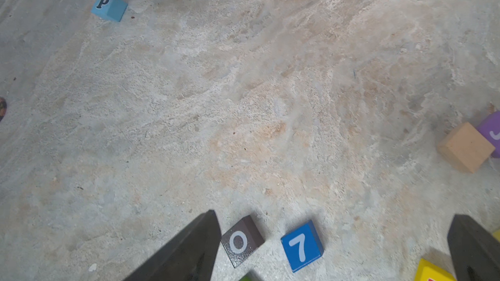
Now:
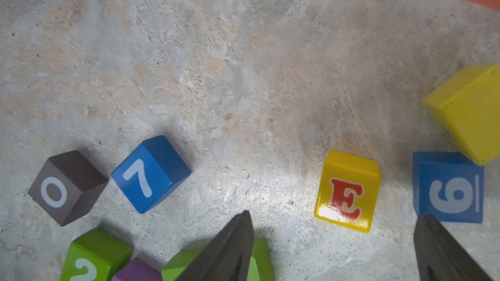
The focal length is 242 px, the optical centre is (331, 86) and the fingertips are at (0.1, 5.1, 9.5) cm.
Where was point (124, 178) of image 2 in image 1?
[289, 244]
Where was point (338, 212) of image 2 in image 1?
out of view
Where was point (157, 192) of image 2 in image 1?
[308, 259]
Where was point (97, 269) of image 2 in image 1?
out of view
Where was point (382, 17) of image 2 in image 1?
[460, 181]
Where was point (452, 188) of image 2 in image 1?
out of view
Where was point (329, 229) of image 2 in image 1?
out of view
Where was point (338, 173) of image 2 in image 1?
[432, 276]
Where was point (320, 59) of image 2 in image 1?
[420, 196]
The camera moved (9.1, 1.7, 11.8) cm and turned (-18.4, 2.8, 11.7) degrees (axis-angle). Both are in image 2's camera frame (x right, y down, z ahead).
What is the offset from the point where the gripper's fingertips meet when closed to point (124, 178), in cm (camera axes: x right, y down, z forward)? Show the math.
In image 1: (289, 244)
Lens distortion: small
Corrected for the turn = (289, 244) rotated by (18.4, -2.8, -11.7) degrees = (305, 156)
Shift in x = 305 − 124 = 181 px
Pixels from centre = 305 − 331 = -26 px
Depth = (focal length × move right − pixels from centre × move ahead) / shift = (242 × 9.1 − (-26) × 11.8) / 181 = (2202.2 − (-306.8)) / 181 = 2509 / 181 = 13.9 cm
Right of the camera ≈ -11.9 cm
Down from the camera ≈ 4.9 cm
From the fingertips = (right, down, depth) − fingertips = (-11.9, 4.9, 13.9) − (0.1, 5.1, 9.5) = (-12.0, -0.2, 4.4) cm
Would closing now pinch that exact spot? no
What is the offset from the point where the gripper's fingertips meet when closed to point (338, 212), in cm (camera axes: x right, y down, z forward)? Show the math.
In image 1: out of view, so can't triangulate
Estimated depth ≈ 12.1 cm
Right of the camera ≈ 0.3 cm
Down from the camera ≈ 5.9 cm
From the fingertips = (right, down, depth) − fingertips = (0.3, 5.9, 12.1) − (0.1, 5.1, 9.5) = (0.2, 0.8, 2.6) cm
Would closing now pinch that exact spot? no
